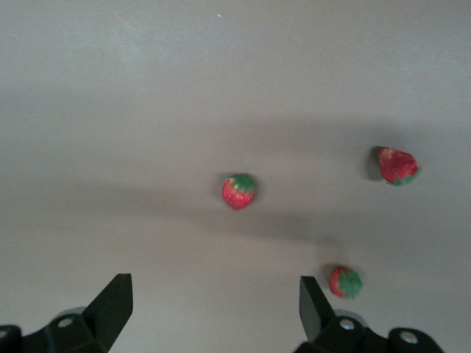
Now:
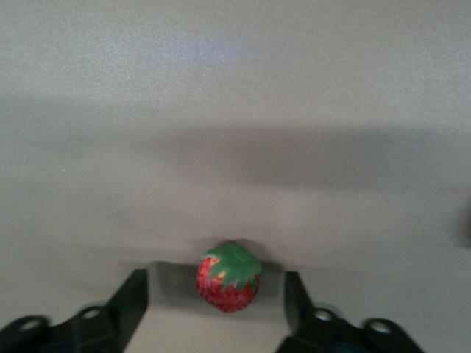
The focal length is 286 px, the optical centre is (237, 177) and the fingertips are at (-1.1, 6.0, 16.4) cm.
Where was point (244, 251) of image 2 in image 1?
[247, 177]
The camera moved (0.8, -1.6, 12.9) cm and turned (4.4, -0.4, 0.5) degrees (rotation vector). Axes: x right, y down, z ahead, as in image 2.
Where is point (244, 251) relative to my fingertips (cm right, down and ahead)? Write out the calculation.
Same point in image 1: (247, 177)
Lens distortion: small
Corrected for the turn = (247, 177) rotated by (-4.4, 0.4, -0.5) degrees = (249, 199)
Disparity in y = 199 - 251 = -52 px
Pixels from centre = 199 - 177 = 22 px
Depth = (focal length * move down - pixels from centre * move ahead) / disparity = (286 * (-1.6) - 22 * 12.9) / (-52) = (-457.6 - 283.8) / (-52) = -741.4 / (-52) = 14.3 cm
Right of the camera = (x - centre x) * depth / focal length = (244 - 237) * 14.3 / 286 = 0.4 cm
Down from the camera = (y - centre y) * depth / focal length = (251 - 177) * 14.3 / 286 = 3.7 cm
From the fingertips = (right, down, depth) - fingertips = (0.4, 3.7, 14.3) - (-1.1, 6.0, 16.4) = (1.5, -2.3, -2.1) cm
Between the fingers? no
